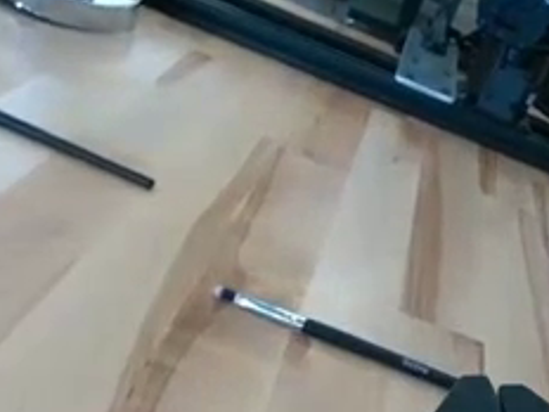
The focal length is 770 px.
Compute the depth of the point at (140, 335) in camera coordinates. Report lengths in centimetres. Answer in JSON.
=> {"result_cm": 29.4}
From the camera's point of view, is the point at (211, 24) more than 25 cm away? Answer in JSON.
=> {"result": true}
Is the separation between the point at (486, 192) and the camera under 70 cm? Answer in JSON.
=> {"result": true}
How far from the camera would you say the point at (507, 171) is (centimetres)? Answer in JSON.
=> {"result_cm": 56.5}
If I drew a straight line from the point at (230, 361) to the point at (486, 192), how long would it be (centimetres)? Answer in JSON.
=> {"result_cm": 28.4}
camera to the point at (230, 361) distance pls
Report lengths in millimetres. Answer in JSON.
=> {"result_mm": 295}
